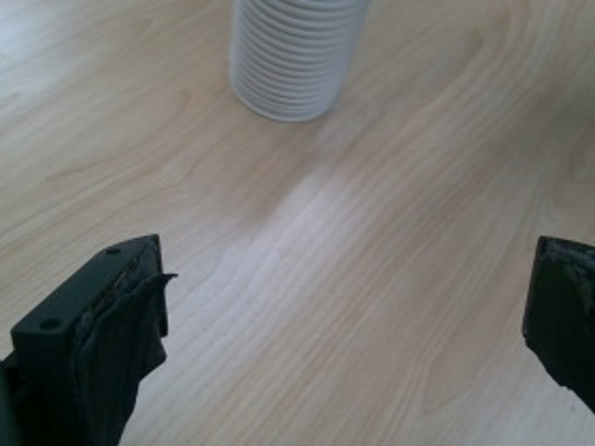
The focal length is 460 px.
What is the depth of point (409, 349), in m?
0.241
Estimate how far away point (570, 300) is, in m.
0.087
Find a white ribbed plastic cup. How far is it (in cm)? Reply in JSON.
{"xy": [294, 37], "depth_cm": 24.4}
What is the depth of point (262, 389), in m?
0.217
